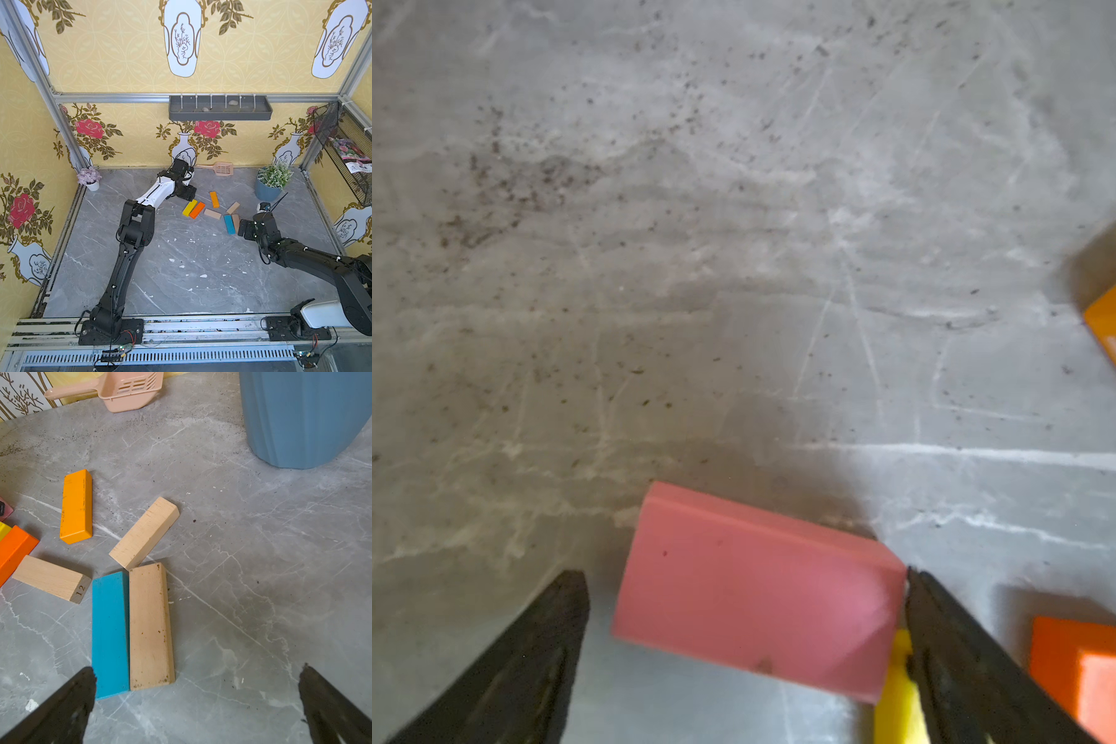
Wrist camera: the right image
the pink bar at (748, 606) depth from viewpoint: 86 millimetres
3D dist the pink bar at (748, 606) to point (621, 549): 35 millimetres
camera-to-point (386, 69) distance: 99 millimetres
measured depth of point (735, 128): 106 millimetres
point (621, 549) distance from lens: 102 millimetres
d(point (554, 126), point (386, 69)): 43 millimetres
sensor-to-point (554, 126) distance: 103 millimetres
